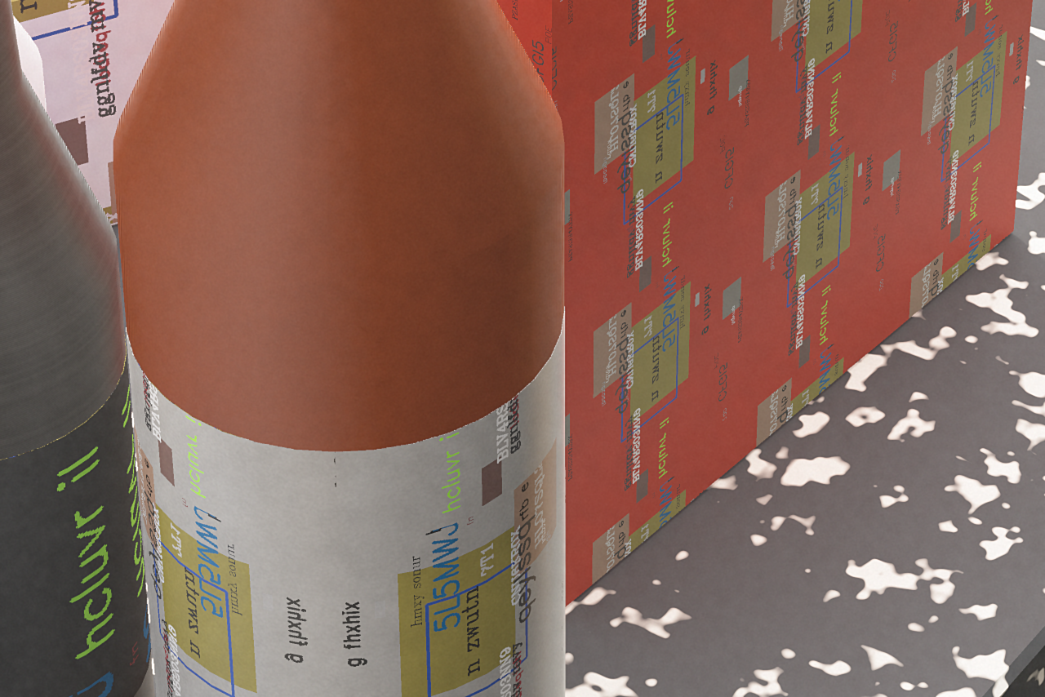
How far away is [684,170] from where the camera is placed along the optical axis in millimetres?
881

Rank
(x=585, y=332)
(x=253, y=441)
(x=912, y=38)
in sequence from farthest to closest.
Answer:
(x=912, y=38)
(x=585, y=332)
(x=253, y=441)

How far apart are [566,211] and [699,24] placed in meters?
0.047

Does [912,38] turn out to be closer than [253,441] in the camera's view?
No

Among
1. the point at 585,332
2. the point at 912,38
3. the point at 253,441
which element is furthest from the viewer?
the point at 912,38

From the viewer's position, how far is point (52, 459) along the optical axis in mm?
787

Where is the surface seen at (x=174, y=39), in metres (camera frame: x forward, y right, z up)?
(0.713, -0.057, 0.050)

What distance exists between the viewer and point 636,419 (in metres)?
0.909

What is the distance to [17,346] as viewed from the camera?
768 millimetres

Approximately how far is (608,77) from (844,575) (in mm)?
140

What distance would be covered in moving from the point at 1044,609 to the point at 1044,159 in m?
0.157

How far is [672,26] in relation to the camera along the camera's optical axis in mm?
854

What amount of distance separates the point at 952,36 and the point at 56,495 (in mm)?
256

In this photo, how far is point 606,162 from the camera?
856 millimetres

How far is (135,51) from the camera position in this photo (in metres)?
0.993

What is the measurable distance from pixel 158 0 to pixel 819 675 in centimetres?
22.1

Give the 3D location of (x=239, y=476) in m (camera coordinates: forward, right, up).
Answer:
(0.738, -0.048, -0.022)

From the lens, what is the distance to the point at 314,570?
2.449ft

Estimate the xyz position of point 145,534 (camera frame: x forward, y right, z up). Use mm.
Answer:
(778, -67, -33)

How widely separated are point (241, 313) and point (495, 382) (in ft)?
0.154

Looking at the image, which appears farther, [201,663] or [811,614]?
[811,614]

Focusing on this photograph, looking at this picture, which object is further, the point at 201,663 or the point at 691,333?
the point at 691,333

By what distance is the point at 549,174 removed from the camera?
0.725 meters
